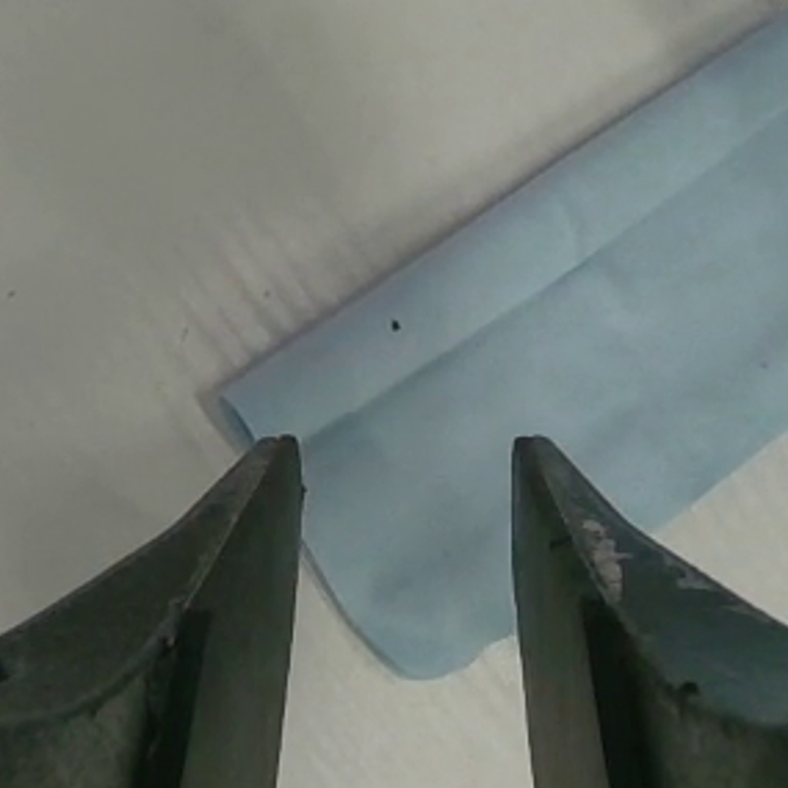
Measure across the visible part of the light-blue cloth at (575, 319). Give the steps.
Real span: about 6.8 cm
Edge pixels: (498, 205), (696, 498)
Span in the image = sqrt((696 - 498)^2 + (498 - 205)^2) = 354 px
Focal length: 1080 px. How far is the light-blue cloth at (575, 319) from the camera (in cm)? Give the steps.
Distance = focal length * real span / span in the image = 1080 * 6.8 / 354 = 20.7 cm
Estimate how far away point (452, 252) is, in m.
0.186
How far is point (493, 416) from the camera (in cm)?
19.0
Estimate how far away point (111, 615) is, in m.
0.086
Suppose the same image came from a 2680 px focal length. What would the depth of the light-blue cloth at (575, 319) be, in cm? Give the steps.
Distance = focal length * real span / span in the image = 2680 * 6.8 / 354 = 51.5 cm
